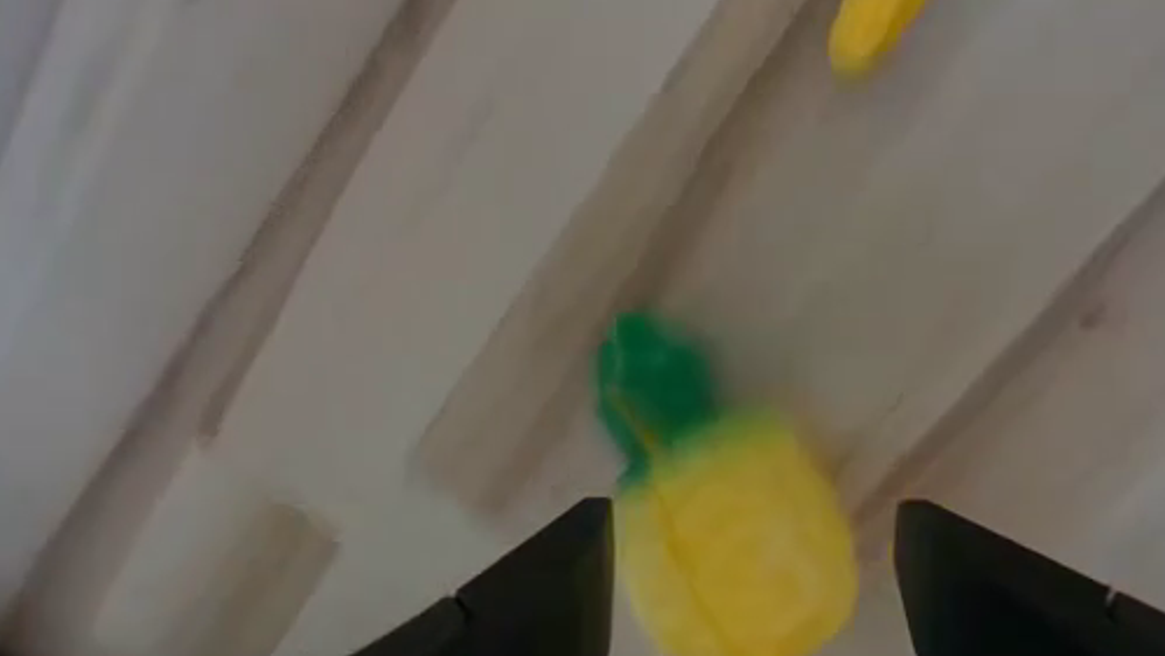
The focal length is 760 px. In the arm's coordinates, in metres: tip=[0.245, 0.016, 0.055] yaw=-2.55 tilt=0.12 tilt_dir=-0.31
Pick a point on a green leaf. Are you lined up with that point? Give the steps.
Green leaf: pixel (657, 384)
Spot straight below the gripper: (754, 463)
Error right in the image: about -0.019 m
Error up in the image: about 0.013 m
Image right, in the arm's axes = (cos(yaw), sin(yaw)) = (cos(-2.55), sin(-2.55)) = (-0.830, -0.558)
Image up, in the arm's axes = (-sin(yaw), cos(yaw)) = (0.558, -0.830)
Move = error right * image right + error up * image up = -0.019 * (-0.830, -0.558) + 0.013 * (0.558, -0.830) = (0.023, 0.000) m
New position = tip + move = (0.245, 0.016) + (0.023, 0.000) = (0.268, 0.016) m
Length of the move = sqrt(0.023^2 + 0.000^2) = 0.023 m
Lined up (within 0.02 m)? 0.023 >= 0.02, so no
